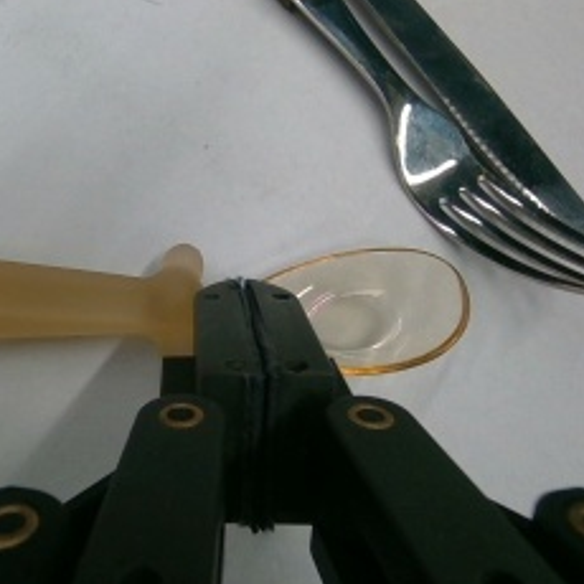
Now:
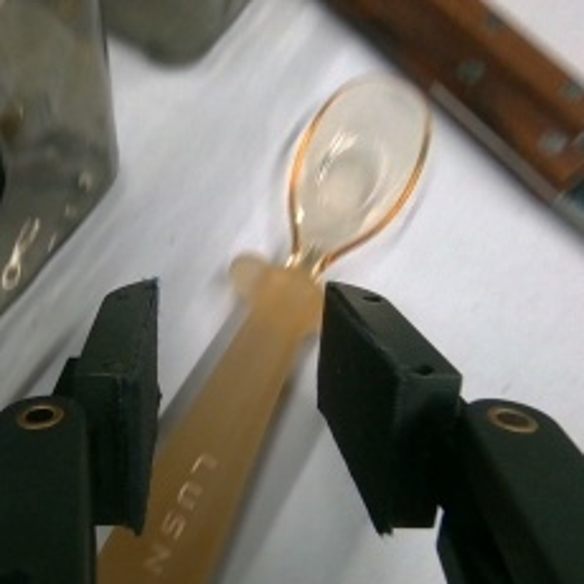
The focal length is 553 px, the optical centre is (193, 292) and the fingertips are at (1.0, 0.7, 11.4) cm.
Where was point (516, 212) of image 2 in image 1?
[261, 13]
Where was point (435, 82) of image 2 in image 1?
out of view
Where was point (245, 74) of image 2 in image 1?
out of view
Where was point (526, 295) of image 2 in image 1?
[249, 79]
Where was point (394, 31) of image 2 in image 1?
out of view
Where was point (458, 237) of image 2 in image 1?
[199, 27]
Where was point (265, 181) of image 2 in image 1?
out of view
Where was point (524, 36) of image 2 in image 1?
out of view
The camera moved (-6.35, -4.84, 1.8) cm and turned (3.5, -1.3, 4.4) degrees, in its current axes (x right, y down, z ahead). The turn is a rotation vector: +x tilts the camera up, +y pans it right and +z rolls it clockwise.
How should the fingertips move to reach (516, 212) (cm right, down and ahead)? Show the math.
Match in image 1: (261, 13)
Lens distortion: small
Without the rotation = (261, 13) rotated by (-3.5, 1.3, -4.4) degrees = (252, 49)
Parallax in x = 252 − 516 = -264 px
Pixels from centre = 252 − 193 = 59 px
Depth = (focal length × move right − pixels from centre × move ahead) / parallax = (553 × (-6.35) − 59 × 1.8) / (-264) = (-3511.55 − 106.2) / (-264) = -3617.75 / (-264) = 13.7 cm
Right of the camera = (x − centre x) × depth / focal length = (516 − 193) × 13.7 / 553 = 8.0 cm
Down from the camera = (y − centre y) × depth / focal length = (212 − 292) × 13.7 / 553 = -2.0 cm
Offset = (right, down, depth) − fingertips = (8.0, -2.0, 13.7) − (1.0, 0.7, 11.4) = (7.0, -2.7, 2.3) cm
Is that point where the fingertips would close? no
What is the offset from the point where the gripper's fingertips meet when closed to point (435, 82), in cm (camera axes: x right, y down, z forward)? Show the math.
Match in image 1: out of view, so can't triangulate
Estimated depth ≈ 14.0 cm
Right of the camera = (x − centre x) × depth / focal length = (435 − 193) × 14.0 / 553 = 6.1 cm
Down from the camera = (y − centre y) × depth / focal length = (82 − 292) × 14.0 / 553 = -5.3 cm
Offset = (right, down, depth) − fingertips = (6.1, -5.3, 14.0) − (1.0, 0.7, 11.4) = (5.1, -6.0, 2.6) cm
Is that point where the fingertips would close? no
